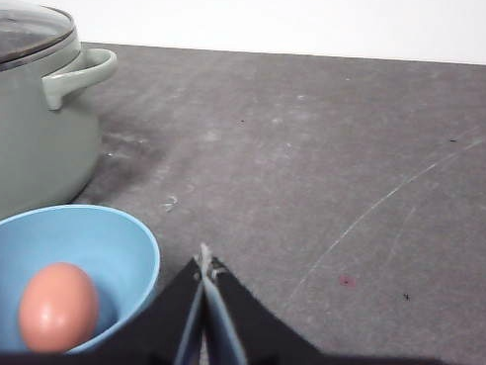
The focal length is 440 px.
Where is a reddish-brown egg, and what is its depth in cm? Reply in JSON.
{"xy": [57, 307], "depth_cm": 24.0}
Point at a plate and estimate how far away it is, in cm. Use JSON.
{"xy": [114, 243], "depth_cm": 28.5}
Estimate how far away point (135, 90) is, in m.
0.63
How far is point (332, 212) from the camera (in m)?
0.37
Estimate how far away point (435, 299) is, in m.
0.28
